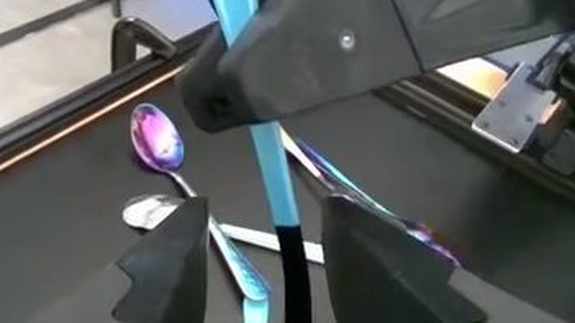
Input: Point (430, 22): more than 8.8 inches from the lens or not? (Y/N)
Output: N
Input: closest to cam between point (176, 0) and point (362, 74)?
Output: point (362, 74)
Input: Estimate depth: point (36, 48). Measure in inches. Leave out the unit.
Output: 72.0
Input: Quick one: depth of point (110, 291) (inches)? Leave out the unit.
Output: 2.5
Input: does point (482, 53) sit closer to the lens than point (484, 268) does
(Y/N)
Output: Y
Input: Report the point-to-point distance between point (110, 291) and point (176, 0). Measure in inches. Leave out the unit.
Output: 93.1
